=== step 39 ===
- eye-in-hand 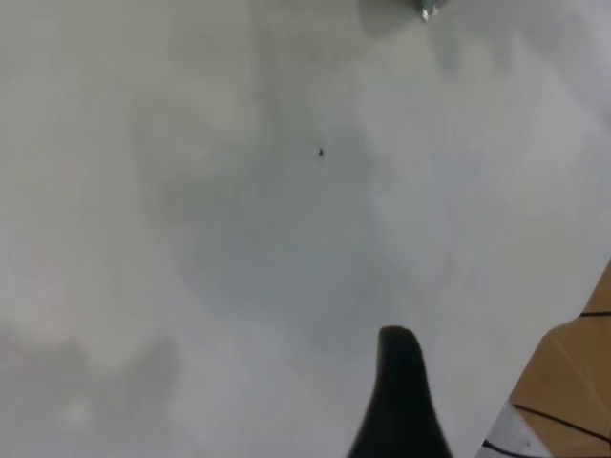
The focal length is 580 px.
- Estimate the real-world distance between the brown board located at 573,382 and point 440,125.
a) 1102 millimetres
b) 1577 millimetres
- a
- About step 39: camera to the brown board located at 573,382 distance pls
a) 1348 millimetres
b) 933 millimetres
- a
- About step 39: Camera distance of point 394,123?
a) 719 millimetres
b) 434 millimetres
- b
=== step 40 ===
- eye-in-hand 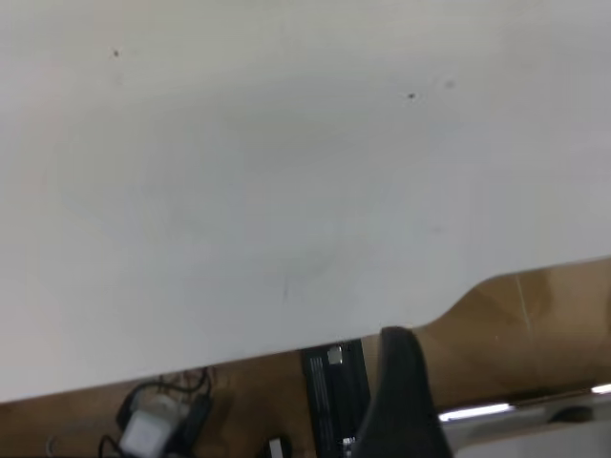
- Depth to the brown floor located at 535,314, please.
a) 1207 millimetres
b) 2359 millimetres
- a
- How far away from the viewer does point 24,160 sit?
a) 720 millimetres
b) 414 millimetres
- b
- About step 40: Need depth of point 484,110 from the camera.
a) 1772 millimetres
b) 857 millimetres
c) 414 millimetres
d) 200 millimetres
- c
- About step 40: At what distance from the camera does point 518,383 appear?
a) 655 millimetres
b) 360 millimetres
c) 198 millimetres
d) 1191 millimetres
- d
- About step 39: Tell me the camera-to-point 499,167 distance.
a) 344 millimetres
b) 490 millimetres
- b
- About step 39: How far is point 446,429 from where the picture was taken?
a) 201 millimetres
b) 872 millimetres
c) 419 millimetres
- c
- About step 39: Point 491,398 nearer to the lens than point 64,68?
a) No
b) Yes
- a
